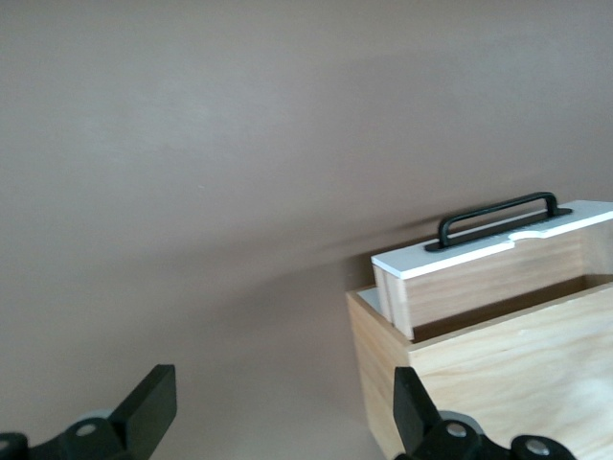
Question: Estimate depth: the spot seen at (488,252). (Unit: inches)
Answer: 16.1

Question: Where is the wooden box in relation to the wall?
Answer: The wooden box is next to the wall.

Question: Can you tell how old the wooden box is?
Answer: No, I can't tell its age.

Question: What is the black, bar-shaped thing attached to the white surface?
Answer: It's a handle.

